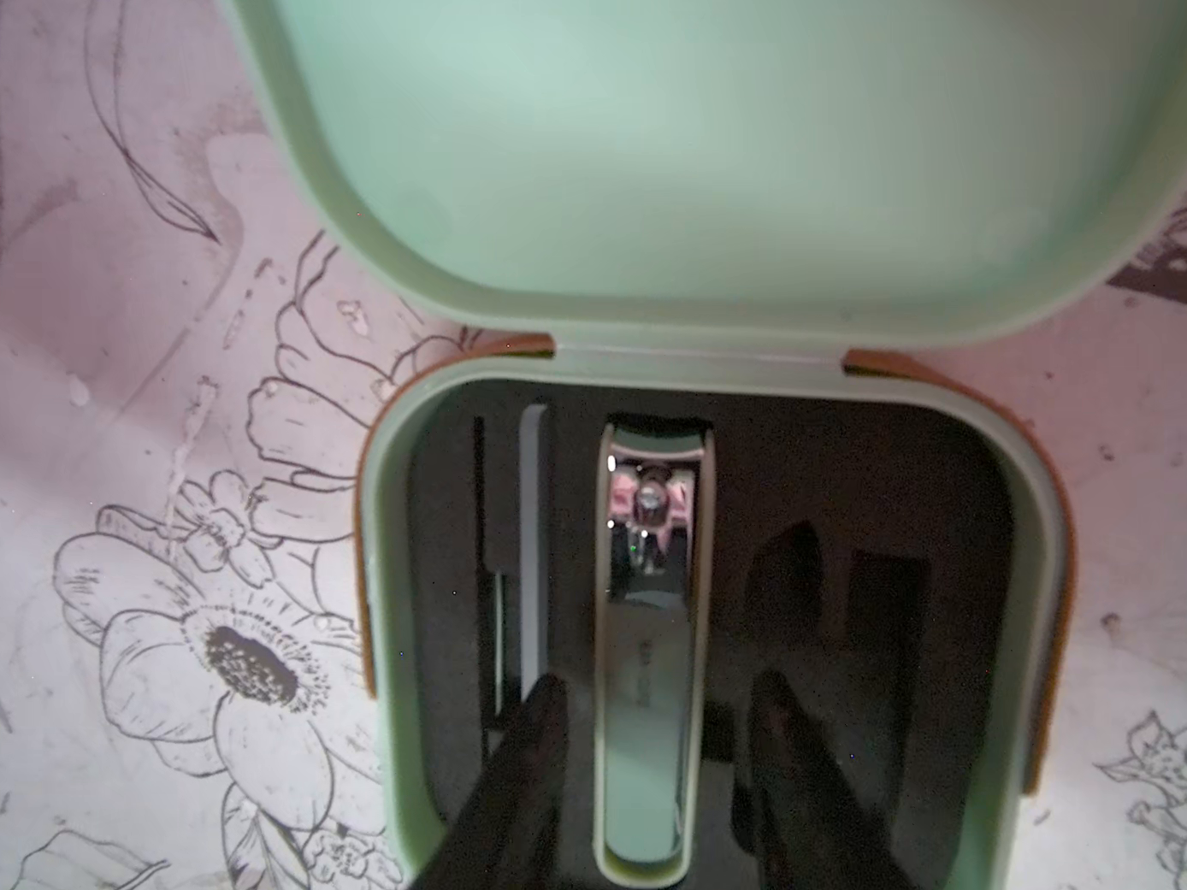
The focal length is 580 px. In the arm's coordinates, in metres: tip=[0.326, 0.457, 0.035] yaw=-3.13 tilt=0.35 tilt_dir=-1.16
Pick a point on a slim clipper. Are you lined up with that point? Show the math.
Slim clipper: pixel (650, 571)
Where the gripper would land: (664, 698)
Offset right in the picture: about -0.002 m
Offset up in the picture: about 0.022 m
Picture right, in the arm's axes = (cos(yaw), sin(yaw)) = (cos(-3.13), sin(-3.13)) = (-1.000, -0.012)
Picture up, in the arm's axes = (-sin(yaw), cos(yaw)) = (0.012, -1.000)
Move = offset right * picture right + offset up * picture up = -0.002 * (-1.000, -0.012) + 0.022 * (0.012, -1.000) = (0.002, -0.022) m
Goal = tip + move = (0.326, 0.457) + (0.002, -0.022) = (0.328, 0.435) m
Distance to move = sqrt(0.002^2 + (-0.022)^2) = 0.022 m
Lined up (within 0.02 m)? 0.022 >= 0.02, so no
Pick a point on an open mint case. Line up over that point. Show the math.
Open mint case: pixel (384, 589)
Where the gripper would land: (664, 698)
Offset right in the picture: about -0.047 m
Offset up in the picture: about 0.017 m
Picture right, in the arm's axes = (cos(yaw), sin(yaw)) = (cos(-3.13), sin(-3.13)) = (-1.000, -0.012)
Picture up, in the arm's axes = (-sin(yaw), cos(yaw)) = (0.012, -1.000)
Move = offset right * picture right + offset up * picture up = -0.047 * (-1.000, -0.012) + 0.017 * (0.012, -1.000) = (0.047, -0.016) m
Goal = tip + move = (0.326, 0.457) + (0.047, -0.016) = (0.373, 0.441) m
Distance to move = sqrt(0.047^2 + (-0.016)^2) = 0.050 m
Lined up before moving (within 0.02 m)? 0.050 >= 0.02, so no
